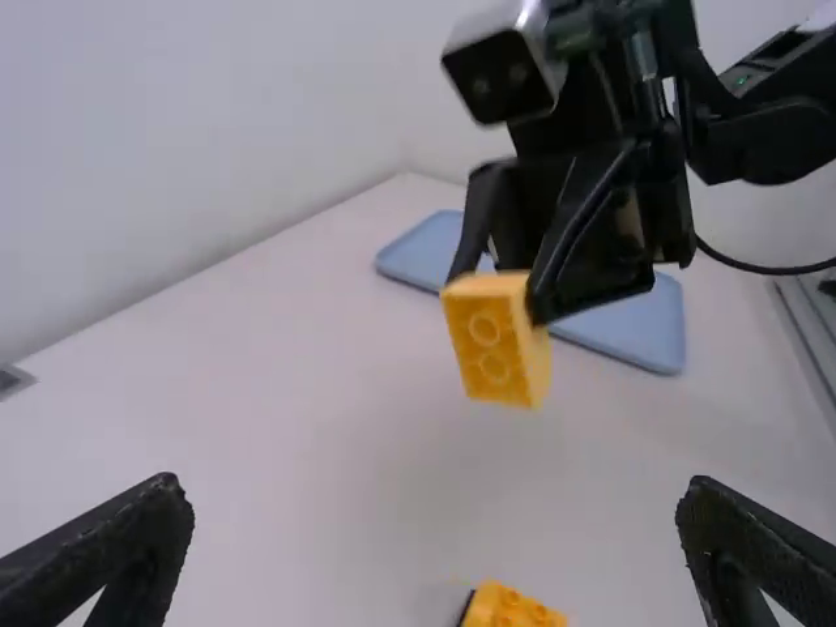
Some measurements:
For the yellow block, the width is 3.4 centimeters.
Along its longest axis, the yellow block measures 5.0 centimeters.
